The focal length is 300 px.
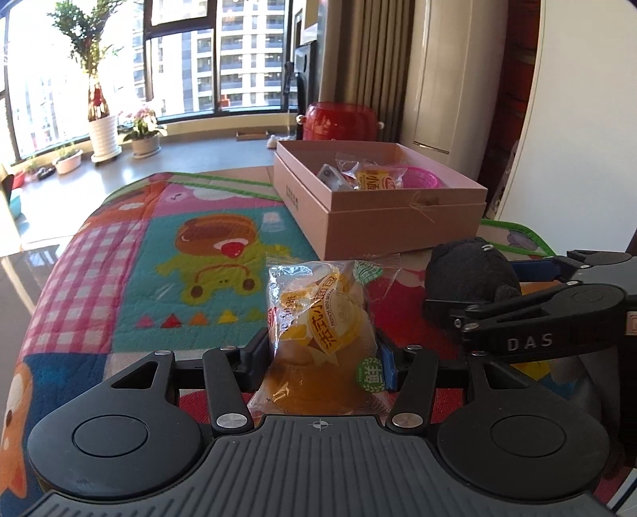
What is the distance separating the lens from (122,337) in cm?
19.1

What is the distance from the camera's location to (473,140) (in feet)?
2.87

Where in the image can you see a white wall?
(577, 139)

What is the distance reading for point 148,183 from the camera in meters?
0.41

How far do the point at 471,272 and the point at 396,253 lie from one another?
0.413 feet

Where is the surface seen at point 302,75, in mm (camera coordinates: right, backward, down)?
(-99, -1377, -1002)

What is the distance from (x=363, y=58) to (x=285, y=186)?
2.935 feet

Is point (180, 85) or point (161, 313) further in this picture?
point (180, 85)

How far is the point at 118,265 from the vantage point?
25.4 centimetres

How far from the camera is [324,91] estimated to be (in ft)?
3.27

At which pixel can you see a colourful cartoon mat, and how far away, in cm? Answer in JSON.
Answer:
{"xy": [159, 259], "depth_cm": 26.8}

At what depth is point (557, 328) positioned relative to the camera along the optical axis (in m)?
0.09

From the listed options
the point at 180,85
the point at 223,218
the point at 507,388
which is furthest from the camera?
the point at 180,85

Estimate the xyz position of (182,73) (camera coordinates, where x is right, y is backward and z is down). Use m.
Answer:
(-1.278, -2.117, -1.736)

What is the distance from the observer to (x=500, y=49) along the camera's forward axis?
2.238 feet

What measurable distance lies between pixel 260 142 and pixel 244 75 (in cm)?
76.7

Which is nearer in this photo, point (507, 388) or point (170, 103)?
point (507, 388)

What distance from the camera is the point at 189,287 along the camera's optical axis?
242 millimetres

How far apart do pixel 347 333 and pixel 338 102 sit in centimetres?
112.1
